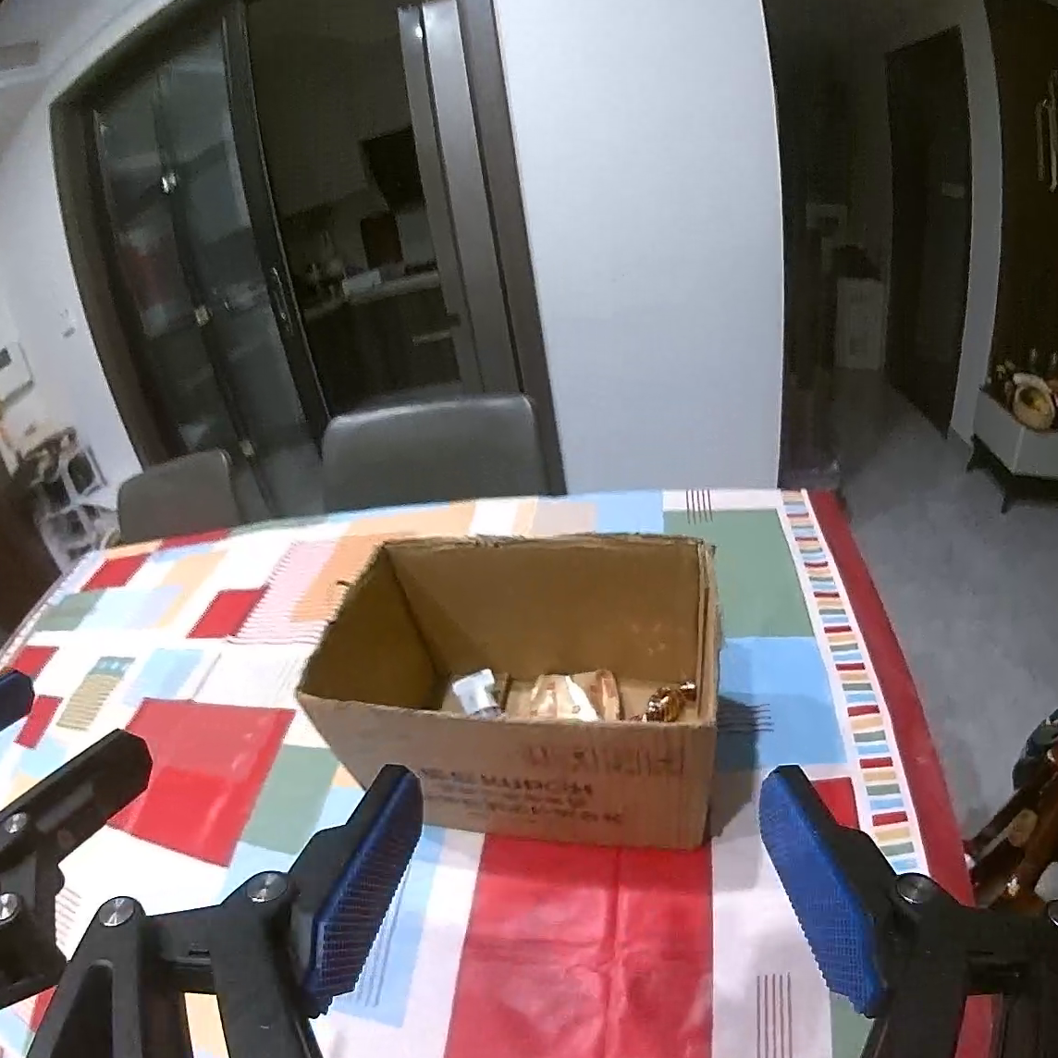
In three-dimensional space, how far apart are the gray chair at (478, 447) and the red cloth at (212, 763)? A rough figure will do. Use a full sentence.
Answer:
The gray chair at (478, 447) and the red cloth at (212, 763) are 53 centimeters apart.
